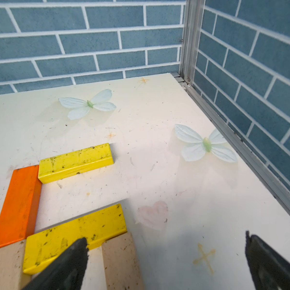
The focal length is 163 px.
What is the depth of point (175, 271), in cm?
15.6
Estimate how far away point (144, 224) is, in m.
0.185
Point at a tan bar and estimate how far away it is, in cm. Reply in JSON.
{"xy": [122, 261], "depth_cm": 14.8}
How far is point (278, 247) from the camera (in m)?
0.174
